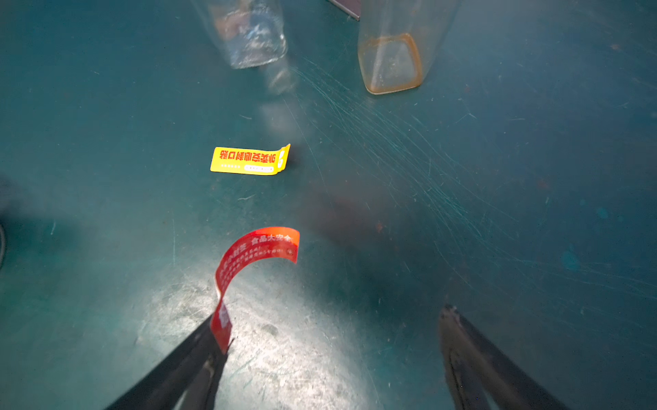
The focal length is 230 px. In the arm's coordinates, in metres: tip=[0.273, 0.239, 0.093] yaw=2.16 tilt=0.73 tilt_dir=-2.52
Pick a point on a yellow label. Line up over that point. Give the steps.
Yellow label: at (231, 160)
Going straight down, the gripper lands at: (332, 295)
Error right in the picture ≈ -0.090 m
Error up in the picture ≈ 0.103 m
Picture right, in the arm's axes = (cos(yaw), sin(yaw)) = (cos(2.16), sin(2.16)) = (-0.556, 0.831)
Picture up, in the arm's axes = (-sin(yaw), cos(yaw)) = (-0.831, -0.556)
Move = error right × picture right + error up × picture up = -0.090 × (-0.556, 0.831) + 0.103 × (-0.831, -0.556) = (-0.036, -0.132) m
Target = tip + move = (0.273, 0.239) + (-0.036, -0.132) = (0.237, 0.107) m
Distance to move = √((-0.036)² + (-0.132)²) = 0.137 m
Already lined up (within 0.02 m)? 0.137 ≥ 0.02, so no
